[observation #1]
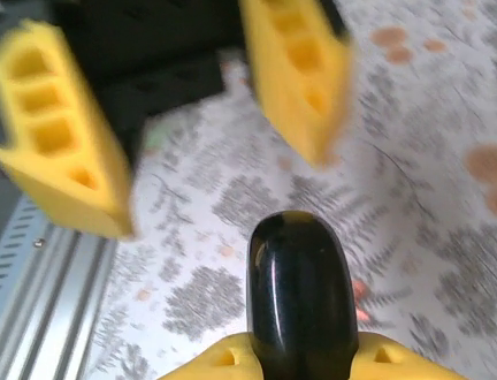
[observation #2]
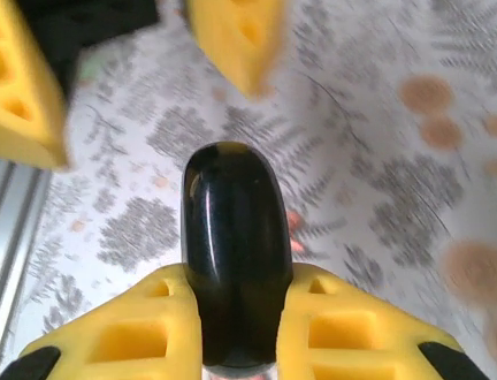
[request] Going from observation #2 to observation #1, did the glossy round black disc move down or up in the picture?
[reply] down
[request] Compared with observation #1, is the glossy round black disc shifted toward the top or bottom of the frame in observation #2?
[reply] top
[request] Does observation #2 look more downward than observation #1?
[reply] yes
